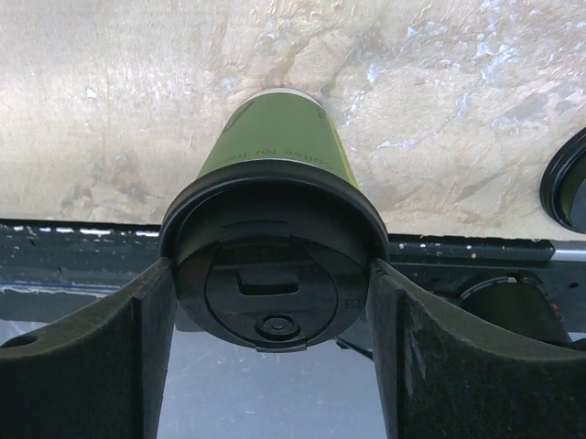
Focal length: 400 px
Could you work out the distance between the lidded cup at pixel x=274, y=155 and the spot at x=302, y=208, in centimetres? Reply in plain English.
The distance separating the lidded cup at pixel x=274, y=155 and the spot at x=302, y=208 is roughly 2.3 centimetres.
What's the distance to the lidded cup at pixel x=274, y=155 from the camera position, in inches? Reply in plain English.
From the viewpoint of this photo, the lidded cup at pixel x=274, y=155 is 5.4 inches away.
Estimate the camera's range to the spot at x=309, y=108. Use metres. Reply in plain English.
Along the camera's viewing axis, the spot at x=309, y=108 is 0.205 metres out.
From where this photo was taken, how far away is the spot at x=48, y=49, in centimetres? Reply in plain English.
The distance between the lens and the spot at x=48, y=49 is 21.1 centimetres.
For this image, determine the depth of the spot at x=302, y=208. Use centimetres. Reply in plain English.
Along the camera's viewing axis, the spot at x=302, y=208 is 12.8 centimetres out.
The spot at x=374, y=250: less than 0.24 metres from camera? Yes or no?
Yes
